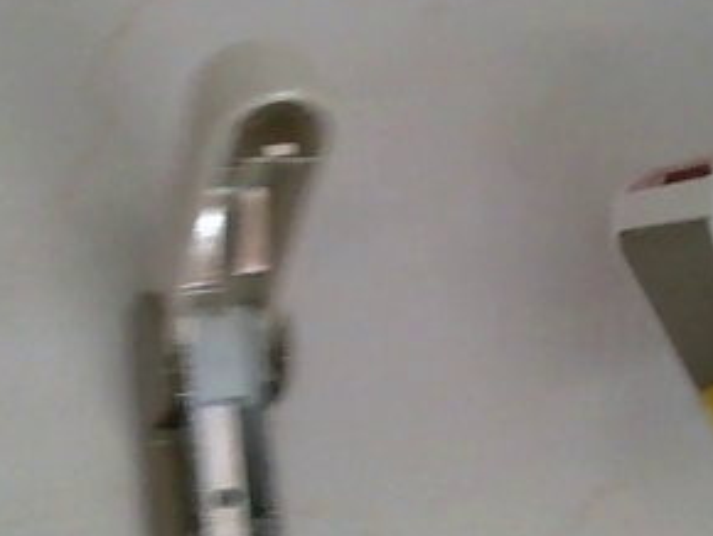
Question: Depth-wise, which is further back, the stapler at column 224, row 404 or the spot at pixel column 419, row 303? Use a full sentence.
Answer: As for the stapler at column 224, row 404 and the spot at pixel column 419, row 303, the farther away is the spot at pixel column 419, row 303.

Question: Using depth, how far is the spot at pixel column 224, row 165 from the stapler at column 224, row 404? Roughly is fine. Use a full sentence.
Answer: The direct distance between the spot at pixel column 224, row 165 and the stapler at column 224, row 404 works out to 5 centimeters.

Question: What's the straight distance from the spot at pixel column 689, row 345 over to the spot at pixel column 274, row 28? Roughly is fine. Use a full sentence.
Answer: From the spot at pixel column 689, row 345 to the spot at pixel column 274, row 28 it is 12 centimeters.

